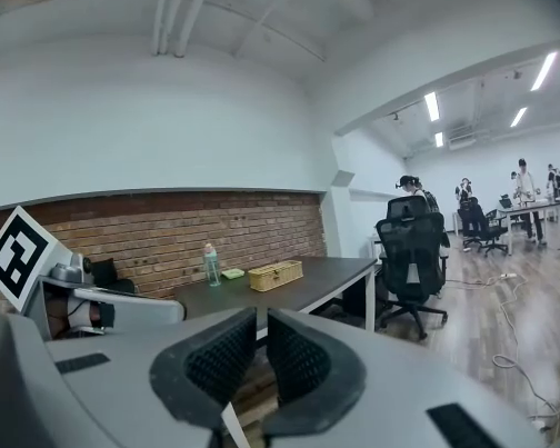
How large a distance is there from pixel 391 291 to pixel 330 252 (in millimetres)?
866

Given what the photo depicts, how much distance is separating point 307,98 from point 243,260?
2327 millimetres

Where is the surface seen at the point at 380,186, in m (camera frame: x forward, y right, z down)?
(3.211, 2.086, -0.780)

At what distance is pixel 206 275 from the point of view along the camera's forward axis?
3.800ft

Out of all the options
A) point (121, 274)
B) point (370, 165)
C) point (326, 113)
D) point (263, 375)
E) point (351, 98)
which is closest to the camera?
point (121, 274)

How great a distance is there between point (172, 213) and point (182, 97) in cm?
96.5

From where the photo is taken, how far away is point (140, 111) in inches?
32.99

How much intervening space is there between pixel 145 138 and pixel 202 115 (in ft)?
1.648

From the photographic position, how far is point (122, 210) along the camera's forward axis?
2.792ft

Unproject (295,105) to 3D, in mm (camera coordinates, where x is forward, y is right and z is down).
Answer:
(1893, 213, -1510)

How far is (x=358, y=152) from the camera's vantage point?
279.8 cm

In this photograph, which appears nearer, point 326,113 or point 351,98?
point 351,98

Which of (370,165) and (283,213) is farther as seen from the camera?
(370,165)

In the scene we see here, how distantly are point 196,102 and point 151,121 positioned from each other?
41.5cm

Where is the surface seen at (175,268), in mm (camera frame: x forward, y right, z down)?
(1028, -734, 314)

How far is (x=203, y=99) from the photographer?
1.158m

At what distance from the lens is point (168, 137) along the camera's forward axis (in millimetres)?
966

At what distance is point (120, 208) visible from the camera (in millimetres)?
842

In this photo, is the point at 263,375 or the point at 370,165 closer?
the point at 263,375

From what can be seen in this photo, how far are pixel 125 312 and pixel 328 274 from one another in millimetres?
994

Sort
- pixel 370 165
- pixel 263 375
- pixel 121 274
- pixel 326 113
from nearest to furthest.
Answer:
pixel 121 274, pixel 263 375, pixel 326 113, pixel 370 165

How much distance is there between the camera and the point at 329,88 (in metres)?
1.810

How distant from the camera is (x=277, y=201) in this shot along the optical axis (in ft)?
5.470
